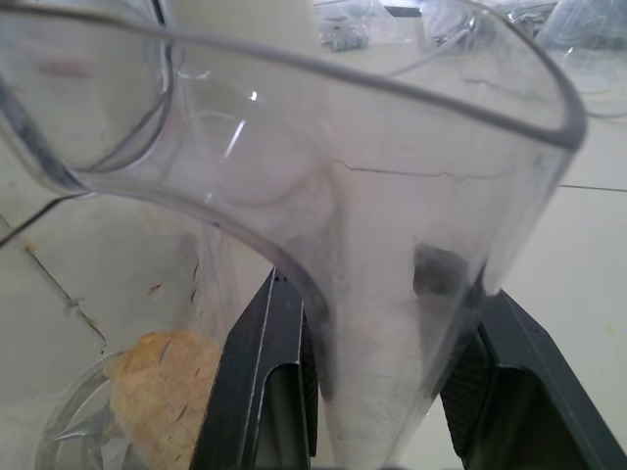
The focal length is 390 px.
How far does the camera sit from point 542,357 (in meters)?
0.06

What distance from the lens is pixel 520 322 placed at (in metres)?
0.07

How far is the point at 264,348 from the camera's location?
0.205ft

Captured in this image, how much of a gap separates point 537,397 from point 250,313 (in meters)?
0.05

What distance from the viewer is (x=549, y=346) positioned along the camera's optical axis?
0.206 feet

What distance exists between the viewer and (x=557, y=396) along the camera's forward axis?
56mm

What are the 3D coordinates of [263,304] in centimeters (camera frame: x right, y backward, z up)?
(-0.8, -7.0, -1.2)

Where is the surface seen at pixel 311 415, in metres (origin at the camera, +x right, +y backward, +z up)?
(0.001, -0.069, -0.033)

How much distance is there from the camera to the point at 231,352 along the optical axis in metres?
0.06

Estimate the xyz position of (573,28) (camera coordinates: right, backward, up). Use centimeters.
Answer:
(26.0, -36.6, 20.2)

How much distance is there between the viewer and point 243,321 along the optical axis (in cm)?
6.8

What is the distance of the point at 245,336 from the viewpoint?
0.07 meters

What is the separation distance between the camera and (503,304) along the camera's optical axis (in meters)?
0.07

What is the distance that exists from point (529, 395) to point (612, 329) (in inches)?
6.47
